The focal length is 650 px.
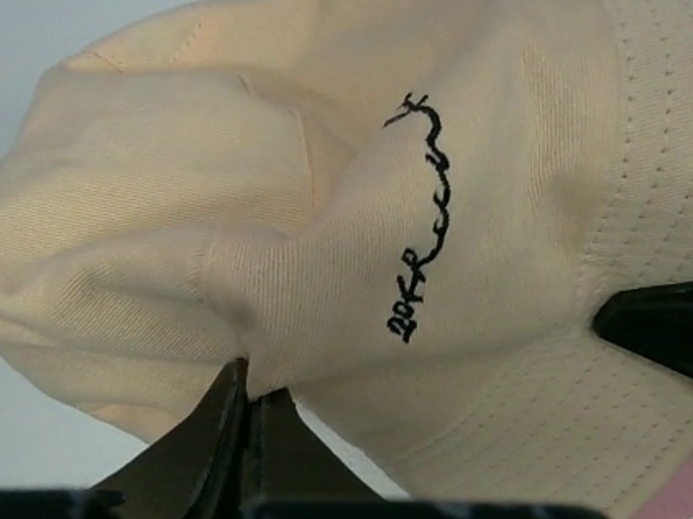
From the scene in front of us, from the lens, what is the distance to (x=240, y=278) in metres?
0.117

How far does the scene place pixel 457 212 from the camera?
13.0cm

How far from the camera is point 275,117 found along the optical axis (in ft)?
0.539

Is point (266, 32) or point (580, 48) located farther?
point (266, 32)

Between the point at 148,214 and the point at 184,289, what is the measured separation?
1.09 inches

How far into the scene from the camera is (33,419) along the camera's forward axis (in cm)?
40.8

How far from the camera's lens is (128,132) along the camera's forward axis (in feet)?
0.511

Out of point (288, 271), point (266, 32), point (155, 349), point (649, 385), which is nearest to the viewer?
point (288, 271)

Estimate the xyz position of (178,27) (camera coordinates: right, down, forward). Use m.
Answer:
(-0.050, -0.069, 0.191)

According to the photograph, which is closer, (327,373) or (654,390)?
(327,373)

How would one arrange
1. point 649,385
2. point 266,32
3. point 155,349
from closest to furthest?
point 155,349 < point 649,385 < point 266,32

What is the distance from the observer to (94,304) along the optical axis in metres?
0.132

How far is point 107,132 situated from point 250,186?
0.128 feet

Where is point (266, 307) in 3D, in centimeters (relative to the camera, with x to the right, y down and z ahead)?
(-1.5, 0.9, 11.7)

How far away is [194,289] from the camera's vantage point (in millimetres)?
123

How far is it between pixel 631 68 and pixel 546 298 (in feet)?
0.165

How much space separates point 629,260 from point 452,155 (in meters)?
0.052

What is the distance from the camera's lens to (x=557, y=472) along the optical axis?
0.568 feet

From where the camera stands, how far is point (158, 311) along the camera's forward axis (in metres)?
0.132

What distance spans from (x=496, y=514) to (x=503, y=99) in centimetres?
11.4

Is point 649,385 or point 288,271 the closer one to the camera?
point 288,271

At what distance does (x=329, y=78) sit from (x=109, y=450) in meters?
0.322

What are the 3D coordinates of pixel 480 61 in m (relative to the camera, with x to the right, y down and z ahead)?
(0.027, -0.040, 0.138)
